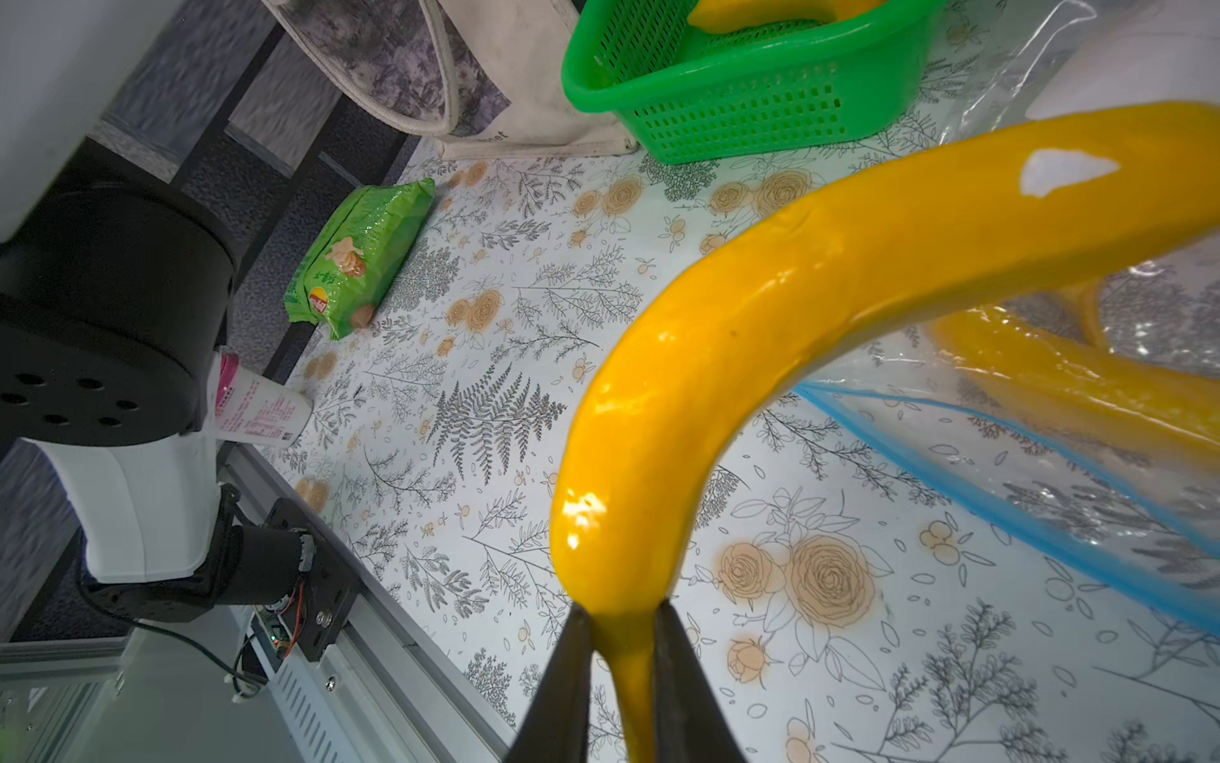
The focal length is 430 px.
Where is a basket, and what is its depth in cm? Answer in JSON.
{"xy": [790, 83], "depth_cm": 25.0}
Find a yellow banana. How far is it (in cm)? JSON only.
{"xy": [1074, 205], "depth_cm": 7.1}
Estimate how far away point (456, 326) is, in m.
0.441
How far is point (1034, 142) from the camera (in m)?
0.073
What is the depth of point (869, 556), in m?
0.207
